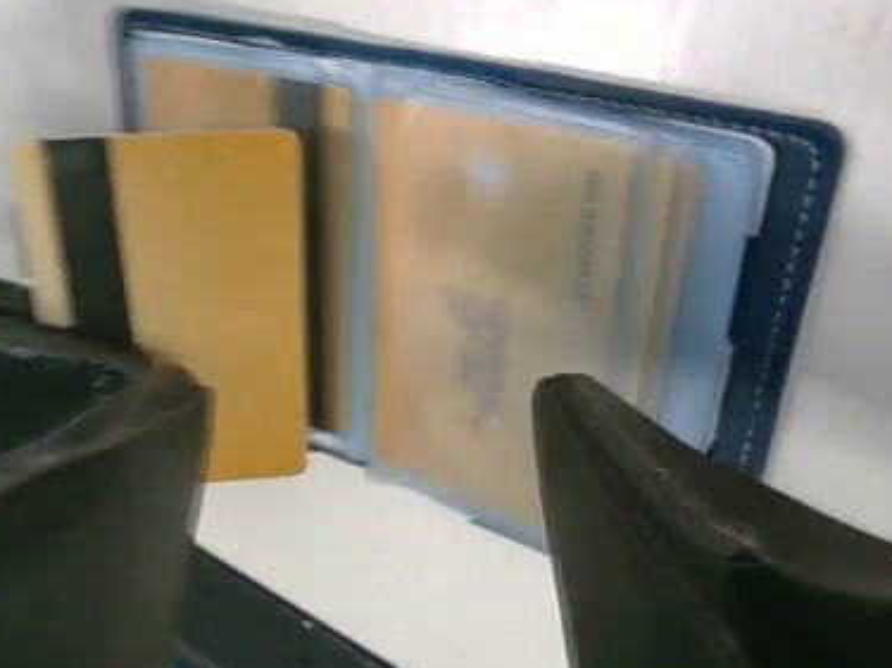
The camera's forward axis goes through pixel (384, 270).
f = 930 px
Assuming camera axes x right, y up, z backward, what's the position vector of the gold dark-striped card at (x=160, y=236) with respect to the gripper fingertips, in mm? (-42, 27, -31)
